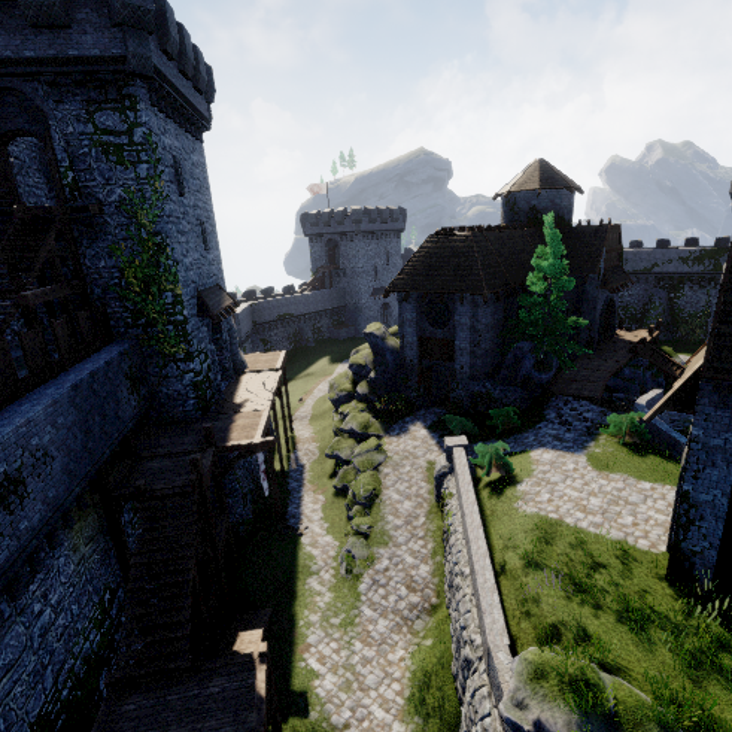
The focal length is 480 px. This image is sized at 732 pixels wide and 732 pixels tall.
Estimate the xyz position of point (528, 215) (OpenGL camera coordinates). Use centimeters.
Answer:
(1233, 1120, -3667)

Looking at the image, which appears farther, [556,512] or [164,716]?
[556,512]

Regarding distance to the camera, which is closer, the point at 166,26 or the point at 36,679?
the point at 36,679

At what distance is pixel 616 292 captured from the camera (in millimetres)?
38336

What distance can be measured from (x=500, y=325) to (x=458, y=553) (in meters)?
17.3

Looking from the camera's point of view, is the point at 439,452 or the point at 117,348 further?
the point at 439,452

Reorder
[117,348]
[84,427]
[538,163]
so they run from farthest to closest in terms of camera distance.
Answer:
[538,163]
[117,348]
[84,427]

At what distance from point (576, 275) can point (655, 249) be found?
2823cm

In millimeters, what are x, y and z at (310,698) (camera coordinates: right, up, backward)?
(-1735, -10560, -14337)

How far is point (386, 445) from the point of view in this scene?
89.9 feet

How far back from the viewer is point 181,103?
23.5 metres

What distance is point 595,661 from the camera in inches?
388

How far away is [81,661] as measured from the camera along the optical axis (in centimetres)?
1355

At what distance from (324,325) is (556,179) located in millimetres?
38790

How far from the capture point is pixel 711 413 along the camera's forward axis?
424 inches

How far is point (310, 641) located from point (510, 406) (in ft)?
50.6

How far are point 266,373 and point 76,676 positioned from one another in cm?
1916

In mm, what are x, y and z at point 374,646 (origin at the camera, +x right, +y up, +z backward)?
(335, -9967, -16121)

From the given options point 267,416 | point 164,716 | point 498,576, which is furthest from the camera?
point 267,416

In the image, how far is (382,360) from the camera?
107 ft

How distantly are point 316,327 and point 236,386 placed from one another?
131 feet

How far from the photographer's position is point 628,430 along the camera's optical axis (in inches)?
816

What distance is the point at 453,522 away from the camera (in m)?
17.8
